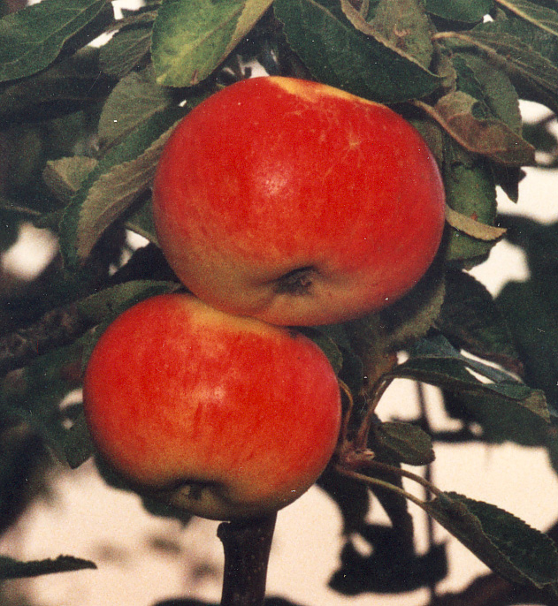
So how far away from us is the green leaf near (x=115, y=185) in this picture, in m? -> 0.270 m.
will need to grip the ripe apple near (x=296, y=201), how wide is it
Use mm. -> 77 mm.
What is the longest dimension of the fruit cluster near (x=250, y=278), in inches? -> 4.9 in.
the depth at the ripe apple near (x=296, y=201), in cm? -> 24.1 cm.
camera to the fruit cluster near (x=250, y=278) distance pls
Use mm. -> 257 mm.
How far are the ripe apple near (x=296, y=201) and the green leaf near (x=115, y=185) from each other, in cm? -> 6.0 cm.
